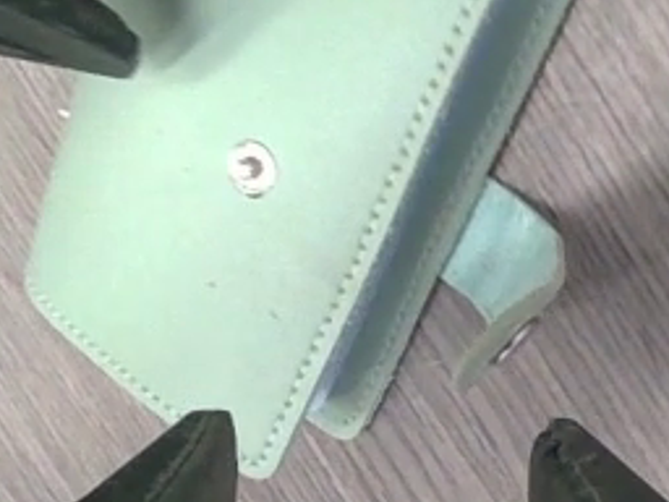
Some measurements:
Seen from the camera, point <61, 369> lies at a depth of 26.0 cm.
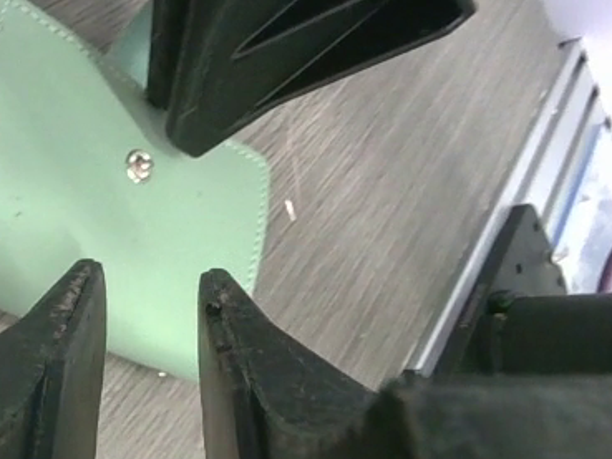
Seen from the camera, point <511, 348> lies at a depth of 36.5 cm.
